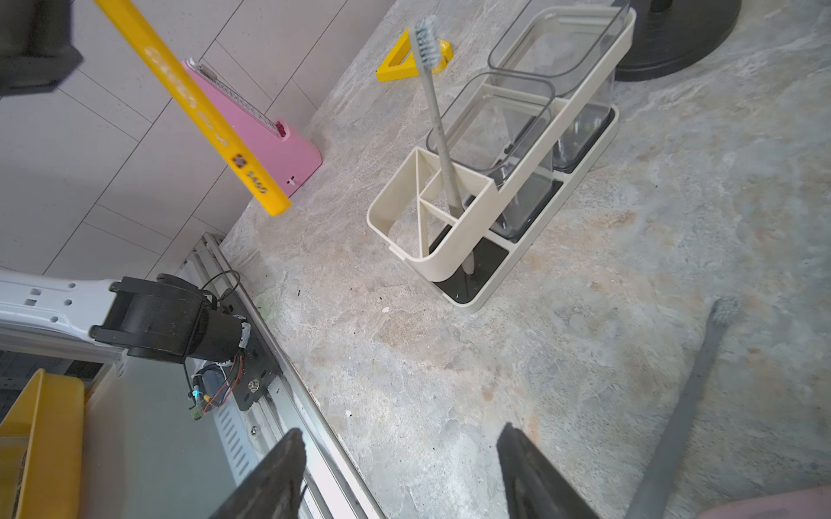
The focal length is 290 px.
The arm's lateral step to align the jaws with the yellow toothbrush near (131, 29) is 11 cm to the left.
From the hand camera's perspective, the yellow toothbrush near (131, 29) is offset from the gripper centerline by 12 cm up.
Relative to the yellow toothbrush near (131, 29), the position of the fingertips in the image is lower.
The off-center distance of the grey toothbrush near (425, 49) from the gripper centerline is 1 cm to the right.
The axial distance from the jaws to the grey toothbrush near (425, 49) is 13 cm.
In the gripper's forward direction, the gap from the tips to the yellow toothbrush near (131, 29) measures 9 cm.
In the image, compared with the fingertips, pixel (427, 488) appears lower.
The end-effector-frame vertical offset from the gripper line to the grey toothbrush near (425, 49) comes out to 12 cm up.
